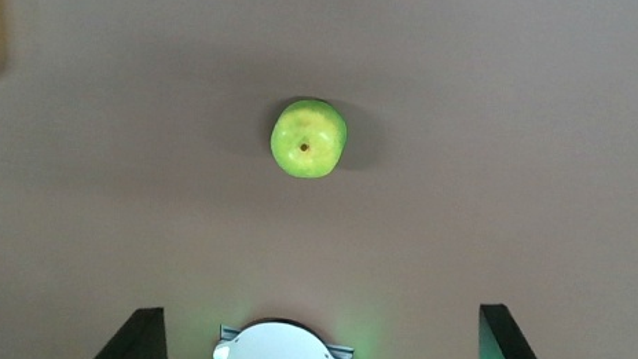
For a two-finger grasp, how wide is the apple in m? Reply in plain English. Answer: Probably around 0.073 metres.
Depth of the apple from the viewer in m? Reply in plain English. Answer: Looks like 0.537 metres.
